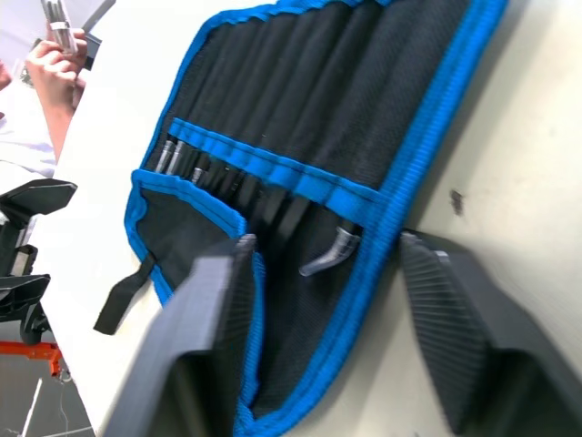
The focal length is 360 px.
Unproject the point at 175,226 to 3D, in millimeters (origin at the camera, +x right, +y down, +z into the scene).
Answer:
(-59, 5, 182)

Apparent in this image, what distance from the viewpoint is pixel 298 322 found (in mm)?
108

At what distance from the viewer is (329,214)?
10.5 centimetres

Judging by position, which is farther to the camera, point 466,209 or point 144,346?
point 466,209

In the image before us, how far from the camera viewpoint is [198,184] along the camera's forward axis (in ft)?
0.592

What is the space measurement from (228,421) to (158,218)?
0.147 meters

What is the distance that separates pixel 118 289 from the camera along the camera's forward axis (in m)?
0.222

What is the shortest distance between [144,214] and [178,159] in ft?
0.128

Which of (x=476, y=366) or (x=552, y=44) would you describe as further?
(x=552, y=44)

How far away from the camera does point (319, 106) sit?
12.7 centimetres

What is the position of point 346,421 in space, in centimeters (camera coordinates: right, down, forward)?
(1.5, 5.6, 9.6)

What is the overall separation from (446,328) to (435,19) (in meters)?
0.080

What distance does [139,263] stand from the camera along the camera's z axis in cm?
23.1

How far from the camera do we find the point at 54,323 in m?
0.317

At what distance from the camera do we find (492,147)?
3.53 inches

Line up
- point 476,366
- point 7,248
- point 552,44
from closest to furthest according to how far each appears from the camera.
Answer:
point 476,366
point 552,44
point 7,248

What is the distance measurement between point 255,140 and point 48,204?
22.1 centimetres
